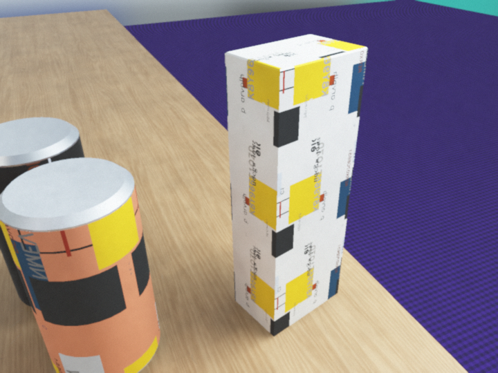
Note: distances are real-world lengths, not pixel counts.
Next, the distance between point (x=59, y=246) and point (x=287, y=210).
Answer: 116 millimetres
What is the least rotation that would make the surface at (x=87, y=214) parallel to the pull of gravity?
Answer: 45°
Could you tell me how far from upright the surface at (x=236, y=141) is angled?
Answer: 0°
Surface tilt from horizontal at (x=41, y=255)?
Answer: 90°
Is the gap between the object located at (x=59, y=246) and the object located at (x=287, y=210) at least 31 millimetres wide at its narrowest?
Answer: yes
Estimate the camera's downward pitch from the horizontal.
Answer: 31°
